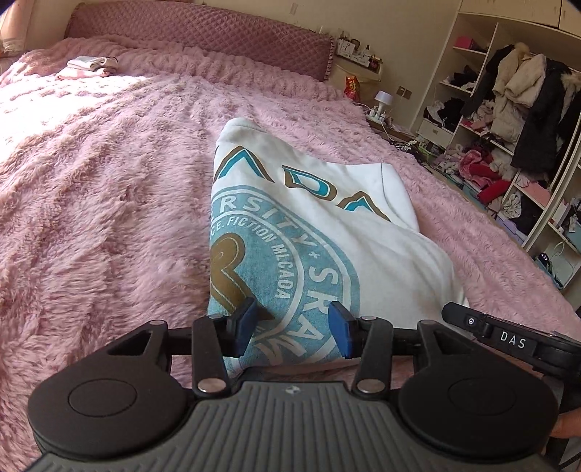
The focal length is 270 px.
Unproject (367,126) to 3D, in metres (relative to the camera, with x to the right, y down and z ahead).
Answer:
(0.378, -0.588, 1.248)

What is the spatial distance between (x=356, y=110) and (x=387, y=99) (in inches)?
11.85

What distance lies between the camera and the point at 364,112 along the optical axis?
1.484 meters

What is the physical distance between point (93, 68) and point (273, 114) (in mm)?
967

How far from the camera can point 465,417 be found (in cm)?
4.5

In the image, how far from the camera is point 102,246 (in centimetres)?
17.3

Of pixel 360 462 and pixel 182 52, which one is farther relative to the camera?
pixel 182 52

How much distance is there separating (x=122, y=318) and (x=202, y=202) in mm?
154

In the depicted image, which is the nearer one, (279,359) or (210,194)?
(279,359)

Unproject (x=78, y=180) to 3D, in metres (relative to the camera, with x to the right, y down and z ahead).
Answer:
(-0.228, -0.067, 0.218)

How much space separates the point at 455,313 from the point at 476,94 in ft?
8.952

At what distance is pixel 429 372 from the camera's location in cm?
6.1

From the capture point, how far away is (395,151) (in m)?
0.947

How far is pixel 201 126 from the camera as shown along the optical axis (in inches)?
18.61

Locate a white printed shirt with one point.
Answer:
[326,232]

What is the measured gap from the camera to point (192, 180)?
0.931ft

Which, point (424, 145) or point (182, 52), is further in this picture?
point (424, 145)

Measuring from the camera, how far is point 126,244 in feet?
0.613

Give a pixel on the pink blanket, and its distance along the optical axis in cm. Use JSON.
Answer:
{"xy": [108, 181], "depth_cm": 23.0}
